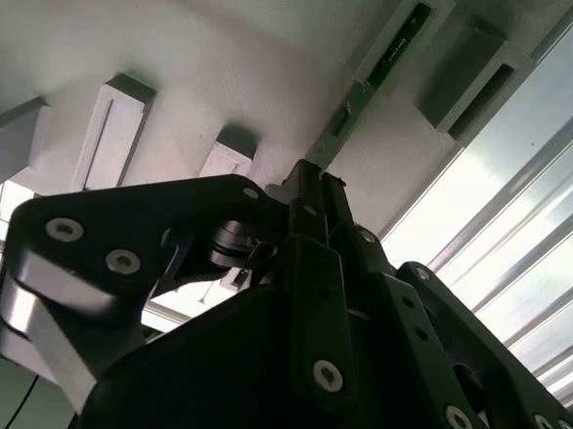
Input: I need the depth offset of the surface at 4,41 relative to the surface at 336,319, please. Answer in a sentence.
Output: It's 7.0 cm deeper.
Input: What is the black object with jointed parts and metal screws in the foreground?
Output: A robotic gripper
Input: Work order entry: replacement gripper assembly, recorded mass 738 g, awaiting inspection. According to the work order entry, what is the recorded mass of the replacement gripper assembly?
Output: 738 g
Input: The surface at 169,42 and the surface at 492,226: which of them is farther from the lens? Answer in a sentence.
Output: The surface at 492,226 is the farther one.
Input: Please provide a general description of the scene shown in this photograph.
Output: A black mechanical gripper, fastened with metal screws, fills the lower part of the view and reaches toward a narrow green strip. Beyond it is a grey surface bearing several raised rectangular blocks. Bright, ribbed metallic material is visible along the right side.
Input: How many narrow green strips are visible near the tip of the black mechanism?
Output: There is one narrow green strip visible.
Input: Could you check if the point near 229,160 is closer to the camera than 7 cm?
Output: No.
